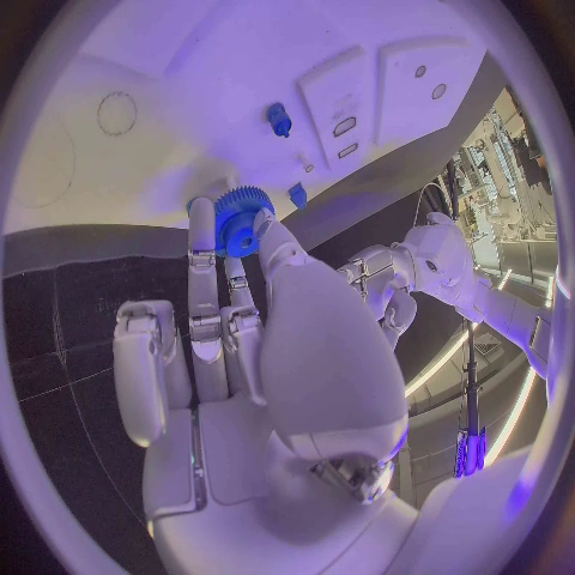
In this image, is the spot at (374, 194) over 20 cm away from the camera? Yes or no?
yes

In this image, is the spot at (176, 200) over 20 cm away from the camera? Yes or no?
no

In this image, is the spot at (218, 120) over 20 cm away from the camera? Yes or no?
no

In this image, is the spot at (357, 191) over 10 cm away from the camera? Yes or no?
yes

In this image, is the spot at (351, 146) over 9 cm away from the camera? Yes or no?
yes

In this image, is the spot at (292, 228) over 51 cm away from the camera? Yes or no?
no

